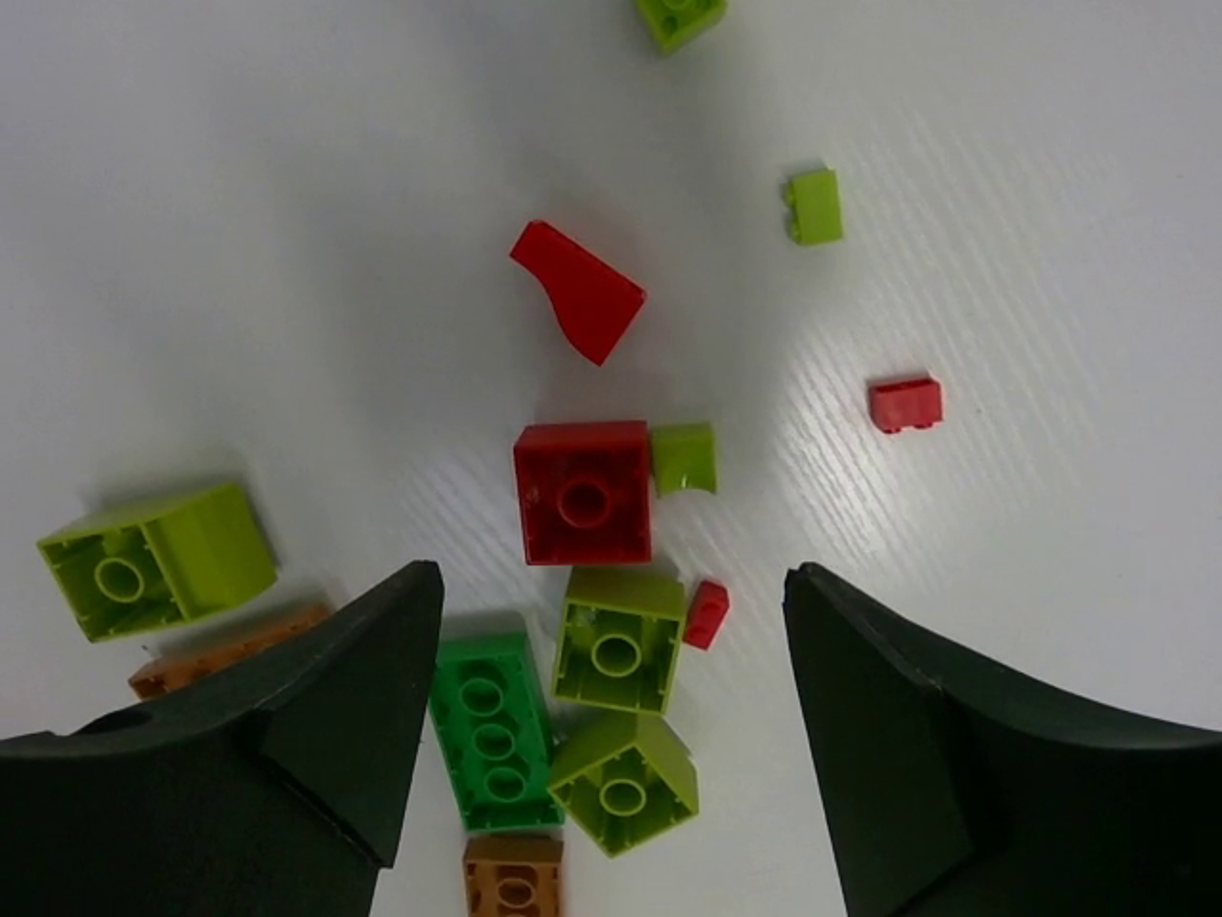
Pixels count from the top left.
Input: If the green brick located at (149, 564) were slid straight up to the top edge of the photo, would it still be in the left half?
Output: yes
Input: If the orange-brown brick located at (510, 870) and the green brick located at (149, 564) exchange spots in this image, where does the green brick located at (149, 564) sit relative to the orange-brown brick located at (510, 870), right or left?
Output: right
